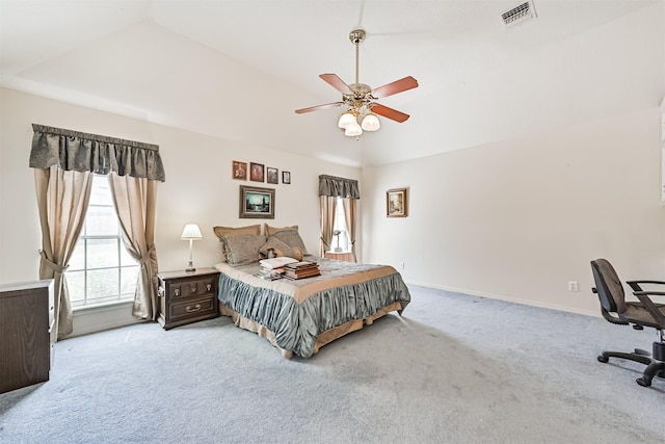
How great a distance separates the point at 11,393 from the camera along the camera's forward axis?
1905 mm

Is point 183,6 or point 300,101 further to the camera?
point 300,101

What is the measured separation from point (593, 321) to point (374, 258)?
358cm

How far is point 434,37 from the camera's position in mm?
2740

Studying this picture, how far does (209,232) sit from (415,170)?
3941mm

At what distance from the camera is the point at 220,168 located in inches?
158

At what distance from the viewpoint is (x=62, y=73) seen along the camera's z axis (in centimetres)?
257

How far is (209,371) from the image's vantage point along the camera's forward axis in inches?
86.8

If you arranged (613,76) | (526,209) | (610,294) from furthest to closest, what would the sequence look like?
(526,209) → (613,76) → (610,294)

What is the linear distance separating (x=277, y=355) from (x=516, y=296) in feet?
12.1

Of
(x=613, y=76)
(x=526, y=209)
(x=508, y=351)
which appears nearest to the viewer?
(x=508, y=351)

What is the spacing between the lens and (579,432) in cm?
156

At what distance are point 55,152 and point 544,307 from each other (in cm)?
625

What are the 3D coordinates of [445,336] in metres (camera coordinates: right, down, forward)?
(1.23, 1.25, 2.90)

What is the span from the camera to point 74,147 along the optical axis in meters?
2.80

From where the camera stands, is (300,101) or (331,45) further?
(300,101)

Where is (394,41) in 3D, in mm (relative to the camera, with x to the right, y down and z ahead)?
(646, -1889, 2771)

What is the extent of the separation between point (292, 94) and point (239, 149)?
3.99 ft

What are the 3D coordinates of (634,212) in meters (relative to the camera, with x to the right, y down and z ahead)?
(3.67, -0.11, 3.23)

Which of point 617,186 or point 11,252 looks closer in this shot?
point 11,252

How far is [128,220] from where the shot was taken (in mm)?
3174

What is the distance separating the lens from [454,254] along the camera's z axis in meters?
4.77

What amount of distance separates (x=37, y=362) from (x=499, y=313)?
188 inches
